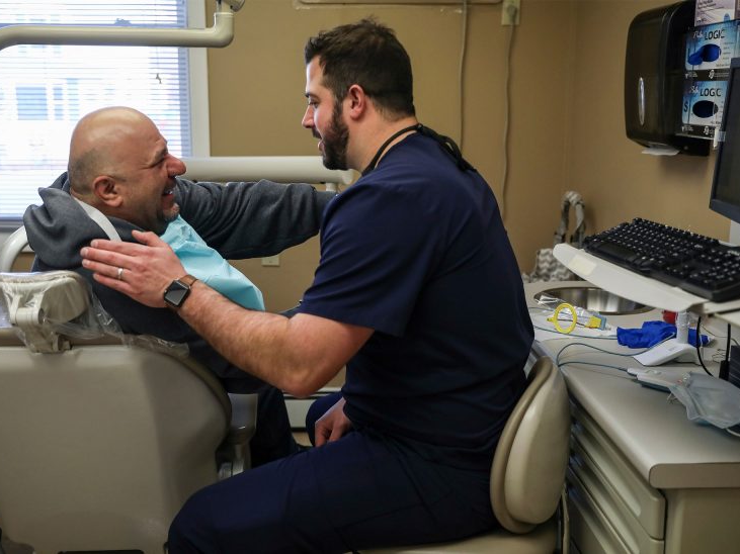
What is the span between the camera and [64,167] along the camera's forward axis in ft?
10.6

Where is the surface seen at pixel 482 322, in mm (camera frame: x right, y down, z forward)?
(190, 78, 1382)

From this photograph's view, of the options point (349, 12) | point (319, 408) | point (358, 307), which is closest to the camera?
point (358, 307)

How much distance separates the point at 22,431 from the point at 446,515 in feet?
2.40

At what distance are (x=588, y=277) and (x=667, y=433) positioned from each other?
11.1 inches

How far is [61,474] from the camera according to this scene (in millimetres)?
1417

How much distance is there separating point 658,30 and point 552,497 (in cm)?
134

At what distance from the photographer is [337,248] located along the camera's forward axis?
4.26 feet

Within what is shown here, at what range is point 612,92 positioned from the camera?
9.00 ft

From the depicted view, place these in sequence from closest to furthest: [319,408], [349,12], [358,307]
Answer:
[358,307] < [319,408] < [349,12]

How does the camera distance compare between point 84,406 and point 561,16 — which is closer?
point 84,406

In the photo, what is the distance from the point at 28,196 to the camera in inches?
128

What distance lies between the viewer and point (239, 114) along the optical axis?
3.11m

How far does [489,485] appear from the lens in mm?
1374

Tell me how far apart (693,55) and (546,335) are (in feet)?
2.68

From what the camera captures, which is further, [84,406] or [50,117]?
[50,117]

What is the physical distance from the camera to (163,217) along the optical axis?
1.69 metres

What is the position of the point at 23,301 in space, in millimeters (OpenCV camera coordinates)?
(-542, 39, 1267)

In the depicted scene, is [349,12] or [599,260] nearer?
[599,260]

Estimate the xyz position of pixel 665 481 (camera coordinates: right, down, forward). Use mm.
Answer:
(417, 289, 1155)

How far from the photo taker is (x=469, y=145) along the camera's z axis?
3.17m

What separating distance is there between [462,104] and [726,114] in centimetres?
167

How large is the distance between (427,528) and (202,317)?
0.51 metres
